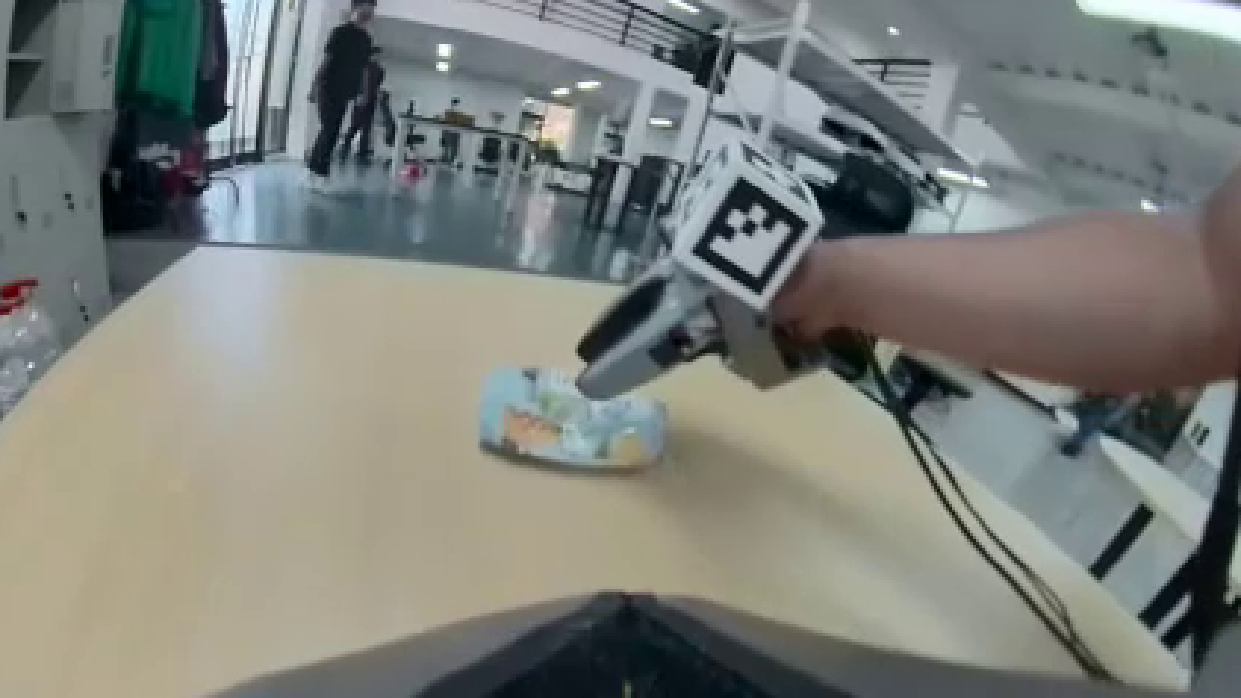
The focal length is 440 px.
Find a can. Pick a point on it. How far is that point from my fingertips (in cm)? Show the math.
Where the fingertips would meet: pixel (644, 586), depth ≈ 11.0 cm
Can: pixel (576, 425), depth ≈ 32.5 cm
Forward = object depth - fingertip depth = 32.5 - 11.0 = 21.5 cm
Right of the fingertips ≈ -3.6 cm
Down from the fingertips ≈ -2.2 cm
Distance = √(forward² + right² + down²) = √(21.5² + (-3.6)² + (-2.2)²) = 21.9 cm
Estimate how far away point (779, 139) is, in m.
2.17
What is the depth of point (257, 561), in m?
0.19
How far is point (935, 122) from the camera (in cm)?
254.7
